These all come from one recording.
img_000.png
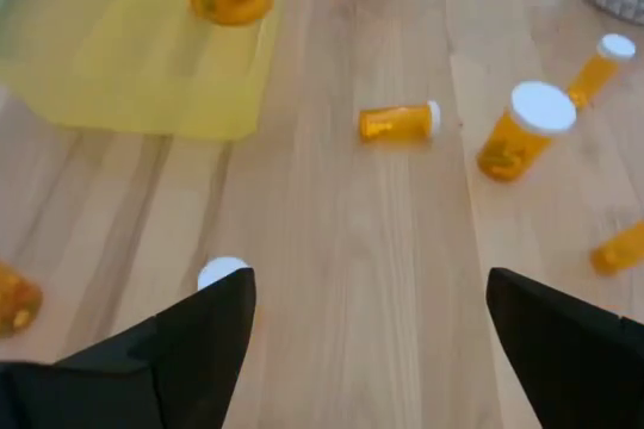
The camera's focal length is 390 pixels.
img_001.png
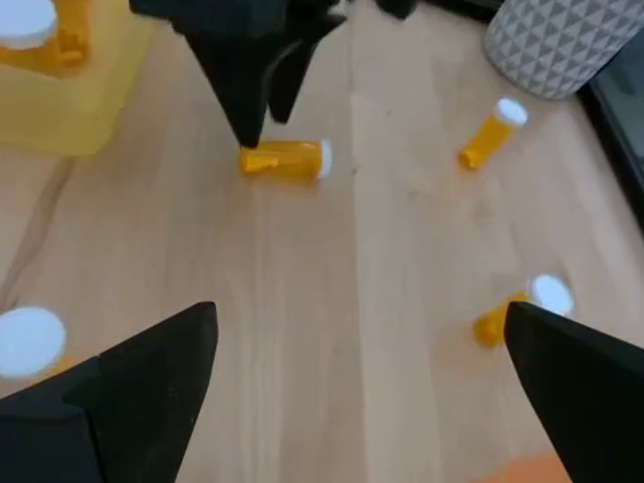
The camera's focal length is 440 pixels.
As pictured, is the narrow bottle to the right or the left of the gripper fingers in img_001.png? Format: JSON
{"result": "left"}

